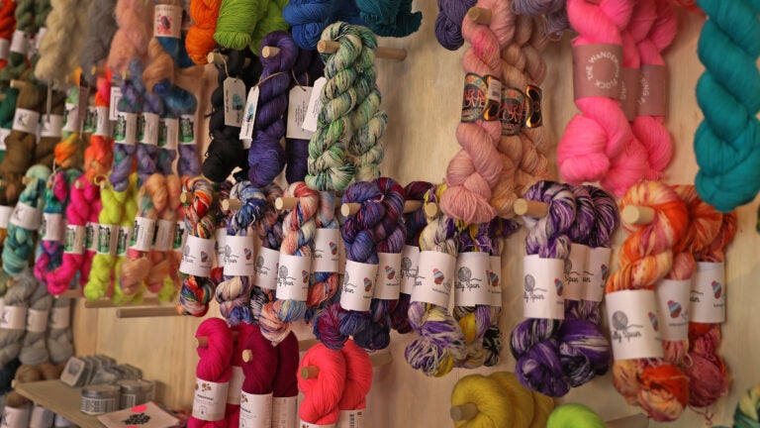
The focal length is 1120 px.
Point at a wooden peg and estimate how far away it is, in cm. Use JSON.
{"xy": [378, 53], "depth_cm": 147.6}
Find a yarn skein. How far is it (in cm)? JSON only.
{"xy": [644, 274], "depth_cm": 111.0}
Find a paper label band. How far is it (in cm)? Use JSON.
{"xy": [543, 287], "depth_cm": 116.2}
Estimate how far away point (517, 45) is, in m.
1.270
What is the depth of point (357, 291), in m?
1.300
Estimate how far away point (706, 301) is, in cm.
114.4
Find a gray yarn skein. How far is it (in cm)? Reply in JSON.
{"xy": [37, 338], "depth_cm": 213.8}
